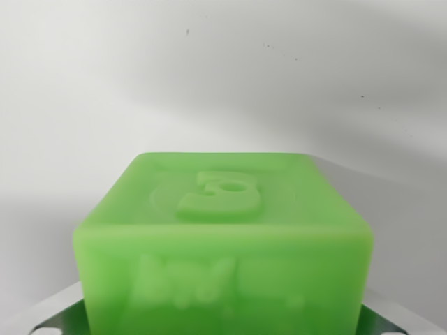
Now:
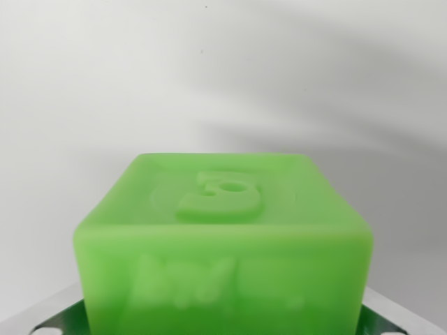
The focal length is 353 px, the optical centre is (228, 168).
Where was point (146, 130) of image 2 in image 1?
[98, 166]
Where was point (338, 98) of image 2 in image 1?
[420, 113]
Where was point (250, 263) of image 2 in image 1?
moved
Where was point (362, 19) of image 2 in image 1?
out of view
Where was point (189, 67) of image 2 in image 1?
[167, 61]
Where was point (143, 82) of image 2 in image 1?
[89, 87]
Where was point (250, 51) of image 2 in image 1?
[272, 34]
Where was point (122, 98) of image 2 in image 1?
[55, 114]
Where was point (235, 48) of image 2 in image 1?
[246, 28]
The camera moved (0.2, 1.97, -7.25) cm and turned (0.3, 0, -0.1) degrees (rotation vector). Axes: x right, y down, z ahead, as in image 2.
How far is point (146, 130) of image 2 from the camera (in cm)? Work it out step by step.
Match in image 1: (98, 166)
Lens distortion: small
Without the rotation = (98, 166) rotated by (-0.3, 0, 0.1) degrees = (98, 168)
Shift in x = 98 − 146 = -48 px
Pixels from centre = 98 − 228 = -130 px
Depth = (focal length × move right − pixels from centre × move ahead) / shift = (353 × 0.2 − (-130) × (-7.25)) / (-48) = (70.6 − 942.5) / (-48) = -871.9 / (-48) = 18.2 cm
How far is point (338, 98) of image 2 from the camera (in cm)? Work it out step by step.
Match in image 1: (420, 113)
Lens distortion: small
Without the rotation = (420, 113) rotated by (-0.3, 0, 0.1) degrees = (420, 115)
Shift in x = 420 − 338 = 82 px
Pixels from centre = 420 − 228 = 192 px
Depth = (focal length × move right − pixels from centre × move ahead) / shift = (353 × 0.2 − 192 × (-7.25)) / 82 = (70.6 − (-1392)) / 82 = 1462.6 / 82 = 17.8 cm
